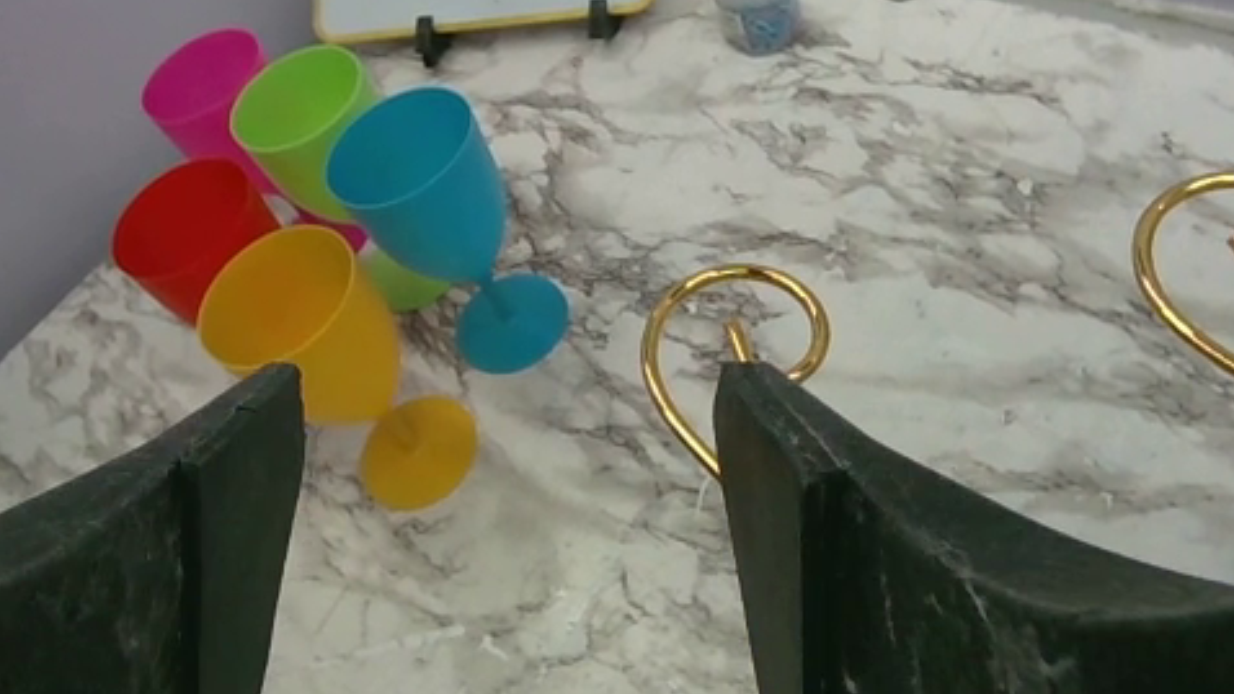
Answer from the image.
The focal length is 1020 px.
Q1. Considering only width, is the red cup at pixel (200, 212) too wide to pass between fingers opened to 20 cm?
A1. Nope

Q2. In which horizontal direction must the red cup be translated to be centred in the frame?
A2. right

